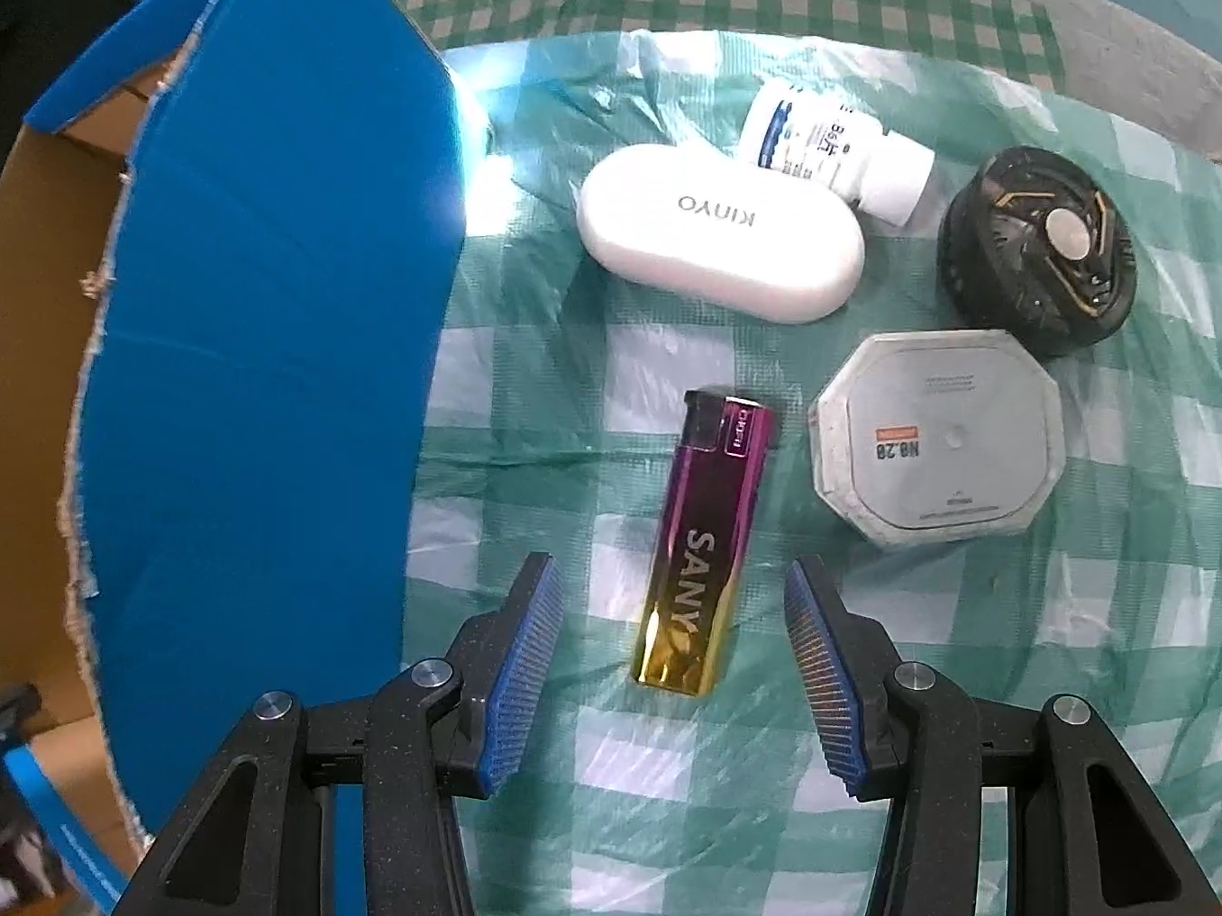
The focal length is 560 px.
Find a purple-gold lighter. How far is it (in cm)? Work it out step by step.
Position in the image: (708, 540)
Endpoints: (657, 532), (746, 550)
Span in the image = √((746 − 657)² + (550 − 532)²) = 91 px
Actual span ≈ 2.3 cm
Depth = focal length × actual span ÷ span in the image = 560 × 2.3 ÷ 91 = 14.2 cm
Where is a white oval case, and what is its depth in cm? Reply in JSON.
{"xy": [722, 247], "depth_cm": 12.5}
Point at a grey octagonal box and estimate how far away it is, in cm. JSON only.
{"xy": [938, 437], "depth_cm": 12.2}
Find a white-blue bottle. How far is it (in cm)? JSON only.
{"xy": [830, 149], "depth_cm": 12.5}
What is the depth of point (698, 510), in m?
0.137
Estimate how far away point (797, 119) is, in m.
0.124
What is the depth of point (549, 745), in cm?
14.7
